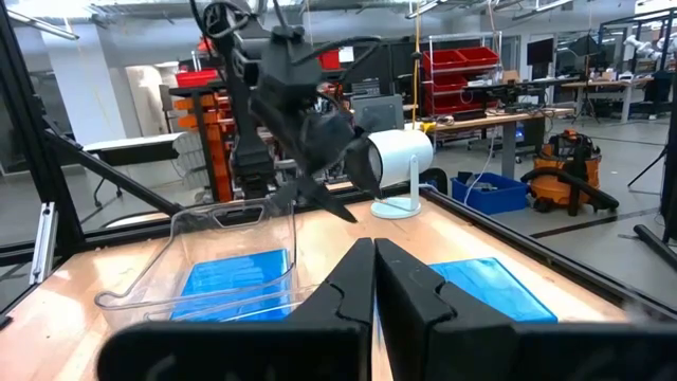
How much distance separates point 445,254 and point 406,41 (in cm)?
451.1

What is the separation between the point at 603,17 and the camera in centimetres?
462.7

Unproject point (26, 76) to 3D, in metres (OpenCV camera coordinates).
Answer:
(-0.525, -0.191, 0.567)

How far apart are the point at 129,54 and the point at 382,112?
12.512ft

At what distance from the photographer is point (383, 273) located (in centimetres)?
8.8

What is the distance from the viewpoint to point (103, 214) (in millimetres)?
3181

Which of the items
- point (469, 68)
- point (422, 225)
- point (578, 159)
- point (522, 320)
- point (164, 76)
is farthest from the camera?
point (164, 76)

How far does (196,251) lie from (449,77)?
11.362ft

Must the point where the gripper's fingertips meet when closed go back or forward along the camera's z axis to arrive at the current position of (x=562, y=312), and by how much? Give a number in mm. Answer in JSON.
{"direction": "forward", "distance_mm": 249}

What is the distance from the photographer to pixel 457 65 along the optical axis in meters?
3.505

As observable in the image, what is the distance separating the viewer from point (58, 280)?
1.804 ft

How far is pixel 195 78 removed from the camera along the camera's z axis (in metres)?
2.483

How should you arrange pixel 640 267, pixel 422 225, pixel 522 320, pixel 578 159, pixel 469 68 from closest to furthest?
pixel 522 320 < pixel 422 225 < pixel 640 267 < pixel 578 159 < pixel 469 68

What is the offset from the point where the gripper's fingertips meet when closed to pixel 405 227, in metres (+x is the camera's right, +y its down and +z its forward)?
(0.104, 0.045, 0.501)

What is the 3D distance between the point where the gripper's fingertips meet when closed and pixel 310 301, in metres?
0.046

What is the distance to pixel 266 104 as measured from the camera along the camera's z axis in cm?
41.1

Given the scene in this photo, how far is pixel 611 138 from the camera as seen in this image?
444.8 centimetres

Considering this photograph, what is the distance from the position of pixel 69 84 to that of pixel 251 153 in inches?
196.56

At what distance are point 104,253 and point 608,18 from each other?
622.6 cm

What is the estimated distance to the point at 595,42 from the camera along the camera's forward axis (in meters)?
4.533

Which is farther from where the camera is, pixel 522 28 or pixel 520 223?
pixel 522 28

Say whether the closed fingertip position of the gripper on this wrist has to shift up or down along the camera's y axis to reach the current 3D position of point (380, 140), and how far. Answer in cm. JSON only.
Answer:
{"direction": "up", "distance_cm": 10.8}

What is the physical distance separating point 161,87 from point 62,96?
47.04 inches

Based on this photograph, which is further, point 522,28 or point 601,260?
point 522,28

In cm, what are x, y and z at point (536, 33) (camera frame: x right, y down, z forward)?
(264.8, -213.2, 459.3)

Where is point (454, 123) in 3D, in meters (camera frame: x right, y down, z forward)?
(0.805, -0.481, 2.436)

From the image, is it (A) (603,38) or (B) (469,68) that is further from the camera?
(A) (603,38)
